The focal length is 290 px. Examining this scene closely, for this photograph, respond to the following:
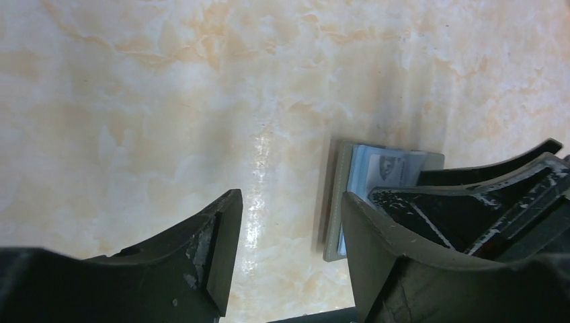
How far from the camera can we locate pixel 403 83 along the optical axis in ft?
0.932

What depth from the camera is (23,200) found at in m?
0.157

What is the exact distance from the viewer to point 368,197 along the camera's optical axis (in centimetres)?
25.0

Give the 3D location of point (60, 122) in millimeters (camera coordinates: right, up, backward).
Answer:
(-128, 22, -161)

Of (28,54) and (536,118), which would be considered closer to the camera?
(28,54)

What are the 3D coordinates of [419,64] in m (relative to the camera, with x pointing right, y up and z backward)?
(0.132, 0.098, -0.292)

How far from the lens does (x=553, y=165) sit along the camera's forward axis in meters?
0.152

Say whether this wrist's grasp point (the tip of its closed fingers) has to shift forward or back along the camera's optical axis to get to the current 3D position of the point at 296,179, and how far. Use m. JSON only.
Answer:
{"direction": "forward", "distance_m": 0.088}

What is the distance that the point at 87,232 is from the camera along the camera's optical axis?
6.79 inches

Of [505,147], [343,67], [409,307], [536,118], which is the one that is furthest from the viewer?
[536,118]

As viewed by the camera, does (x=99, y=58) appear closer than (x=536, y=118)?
Yes

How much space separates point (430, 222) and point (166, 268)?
0.192 metres

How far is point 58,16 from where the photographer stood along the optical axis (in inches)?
6.12

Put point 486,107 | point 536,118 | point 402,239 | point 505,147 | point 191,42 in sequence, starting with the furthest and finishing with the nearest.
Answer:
point 536,118
point 505,147
point 486,107
point 191,42
point 402,239

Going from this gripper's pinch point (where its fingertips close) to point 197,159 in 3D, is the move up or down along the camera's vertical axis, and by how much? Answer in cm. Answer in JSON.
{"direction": "up", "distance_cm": 2.1}

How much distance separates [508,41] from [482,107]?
0.315ft

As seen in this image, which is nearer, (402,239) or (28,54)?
(402,239)

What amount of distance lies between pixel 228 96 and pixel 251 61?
0.031m

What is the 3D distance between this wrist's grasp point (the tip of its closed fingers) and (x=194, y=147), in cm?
8.5

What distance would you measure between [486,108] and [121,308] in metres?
0.419

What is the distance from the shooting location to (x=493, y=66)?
35.4cm

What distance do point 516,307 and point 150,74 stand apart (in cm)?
19.7

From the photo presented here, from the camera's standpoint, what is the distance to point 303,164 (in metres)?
0.240

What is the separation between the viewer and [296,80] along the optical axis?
8.98 inches

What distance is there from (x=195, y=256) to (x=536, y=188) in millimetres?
179

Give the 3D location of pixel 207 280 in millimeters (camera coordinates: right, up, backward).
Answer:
(-25, -37, -89)

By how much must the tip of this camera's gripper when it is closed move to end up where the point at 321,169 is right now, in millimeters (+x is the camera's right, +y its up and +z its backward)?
(27, 13, -99)
